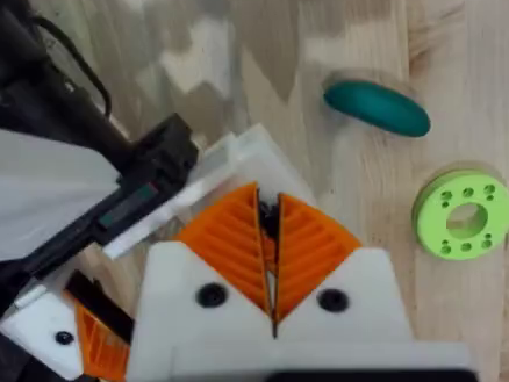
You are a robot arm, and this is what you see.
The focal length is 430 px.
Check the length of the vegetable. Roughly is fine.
9 cm
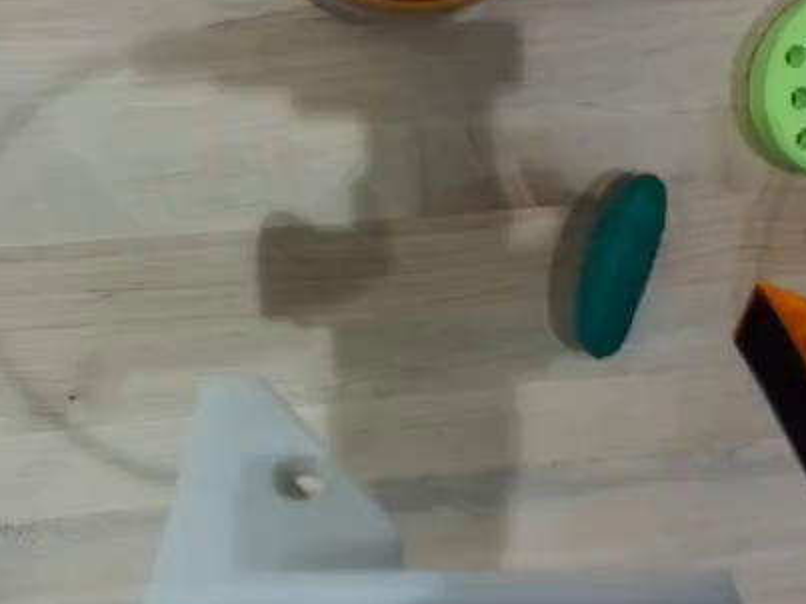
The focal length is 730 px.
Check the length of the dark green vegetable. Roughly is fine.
9 cm
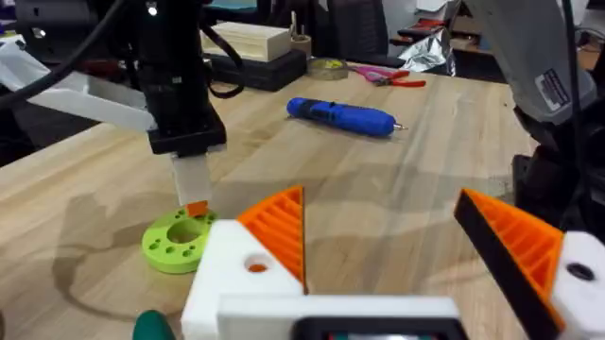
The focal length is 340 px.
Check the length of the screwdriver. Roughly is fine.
22 cm
